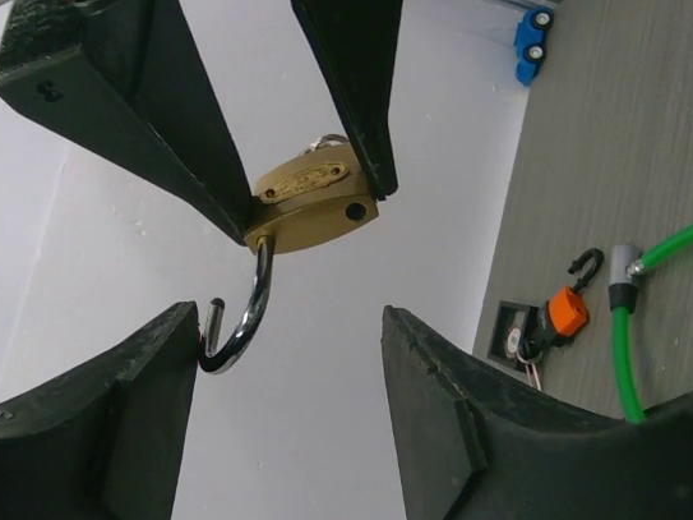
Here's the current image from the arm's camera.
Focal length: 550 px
From where the picture was taken, the spot at x=504, y=399 is about 8 centimeters away.
The depth of the spot at x=96, y=262 is 68 centimeters.
From the viewpoint of this photo, the spot at x=79, y=73 is 10 centimeters away.
The z-distance from the camera to the spot at x=559, y=289 is 58 centimeters.
From the camera's viewpoint, the farther of the spot at x=340, y=300 and the spot at x=401, y=341 is the spot at x=340, y=300.
